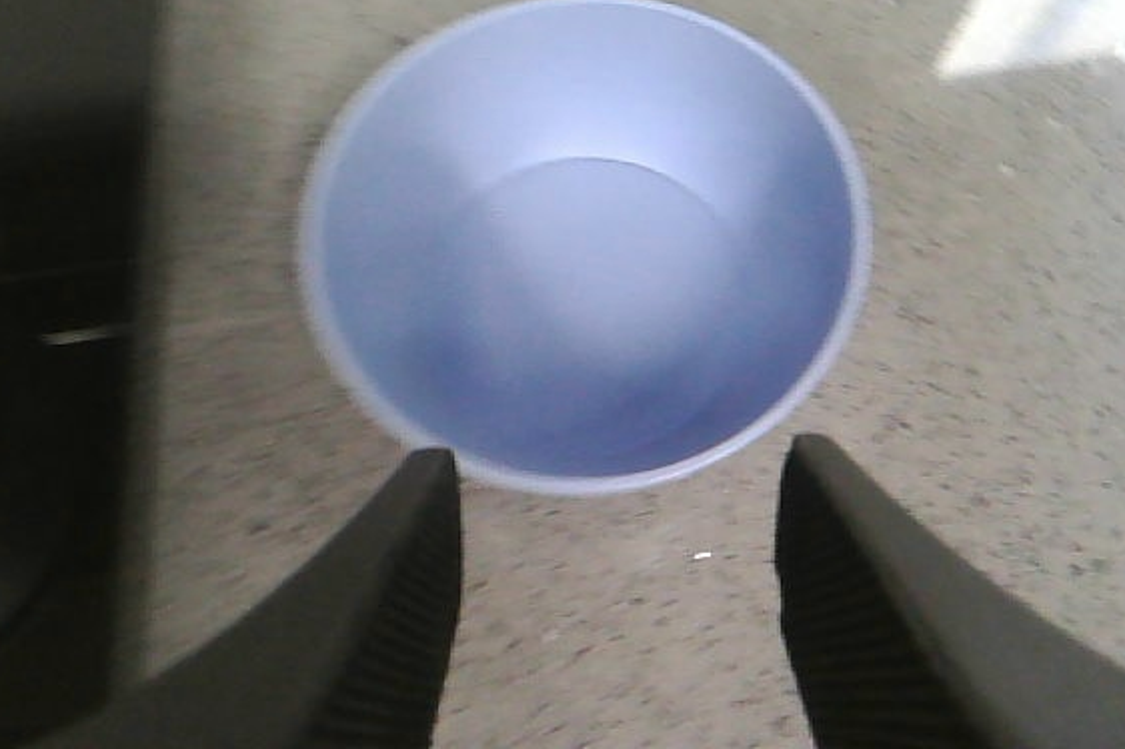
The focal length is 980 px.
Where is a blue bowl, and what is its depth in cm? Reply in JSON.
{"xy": [585, 239], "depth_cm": 32.7}
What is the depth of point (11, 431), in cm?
29.8
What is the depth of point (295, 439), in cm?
30.5
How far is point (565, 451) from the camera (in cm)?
29.4
